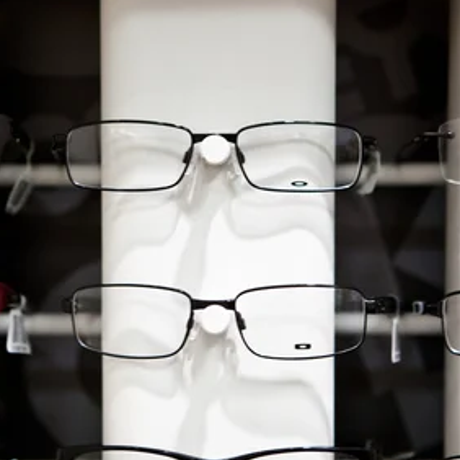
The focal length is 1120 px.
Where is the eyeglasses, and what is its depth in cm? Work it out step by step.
Pixel: (252, 310)
Edge pixels: (62, 307), (395, 320)
Apparent size = √((395 - 62)² + (320 - 307)²) = 333 px
Real size ≈ 14.0 cm
Distance = focal length · real size / apparent size = 1120 · 14.0 / 333 = 47.1 cm
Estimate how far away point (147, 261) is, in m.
0.472
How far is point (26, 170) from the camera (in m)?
0.504
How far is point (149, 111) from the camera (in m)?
0.471
